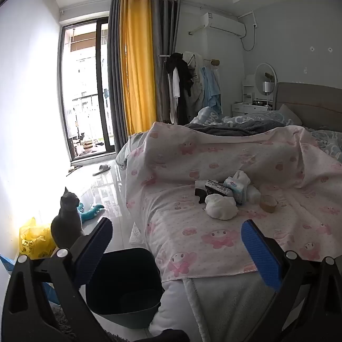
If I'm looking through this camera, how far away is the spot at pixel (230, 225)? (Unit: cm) Around 30.3 cm
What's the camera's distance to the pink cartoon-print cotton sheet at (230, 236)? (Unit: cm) Around 27.7 cm
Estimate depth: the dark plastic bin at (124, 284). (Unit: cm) Around 50.7 cm
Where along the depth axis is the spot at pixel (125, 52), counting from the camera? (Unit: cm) Around 160.6 cm
